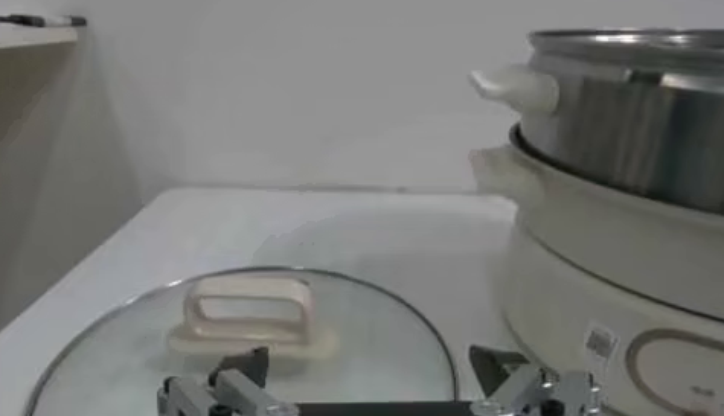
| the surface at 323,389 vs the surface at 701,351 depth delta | 65 millimetres |
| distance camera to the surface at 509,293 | 391 millimetres |
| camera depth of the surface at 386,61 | 626 millimetres |
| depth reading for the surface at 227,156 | 680 millimetres |
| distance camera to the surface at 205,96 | 653 millimetres |
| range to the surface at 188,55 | 634 millimetres |
